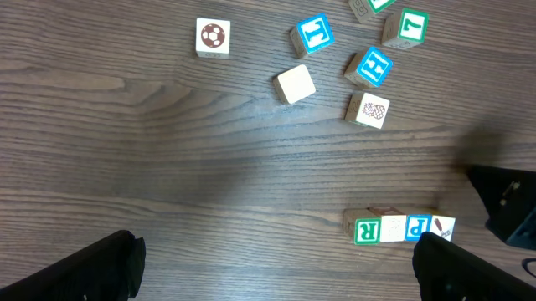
For the patterned block at pixel (368,109) to end up at the soccer-ball block at pixel (213,38), does it shift right or left? left
Which side should the plain block at pixel (295,84) be moved toward, right or left in this photo, to come in line with the gripper? left
Take the patterned block at pixel (368,109) as the reference point: in the frame, is the soccer-ball block at pixel (213,38) up or down from it? up
Say whether the soccer-ball block at pixel (213,38) appears up or down from the plain block at pixel (295,84) in the image. up
Would a 0.5 metres forward shift leave the gripper's fingertips beyond the soccer-ball block at pixel (213,38)? Yes
